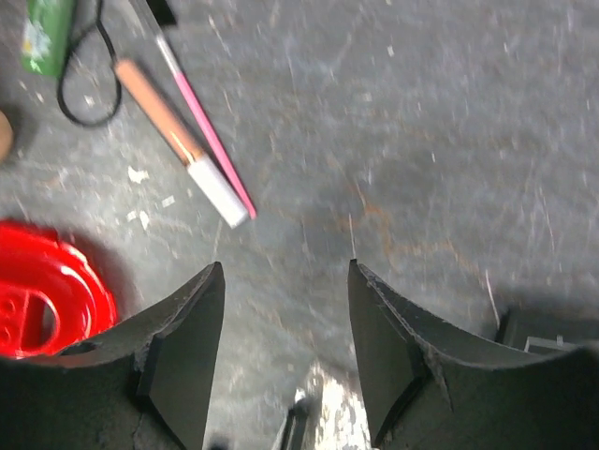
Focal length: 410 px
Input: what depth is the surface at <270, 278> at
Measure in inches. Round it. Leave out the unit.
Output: 9
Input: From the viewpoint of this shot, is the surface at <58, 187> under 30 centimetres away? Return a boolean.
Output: true
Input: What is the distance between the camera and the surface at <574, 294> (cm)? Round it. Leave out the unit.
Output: 25
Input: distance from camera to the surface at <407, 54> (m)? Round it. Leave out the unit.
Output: 0.22
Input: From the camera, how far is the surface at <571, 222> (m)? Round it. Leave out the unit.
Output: 0.24
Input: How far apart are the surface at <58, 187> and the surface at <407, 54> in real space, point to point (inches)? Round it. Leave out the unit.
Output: 8
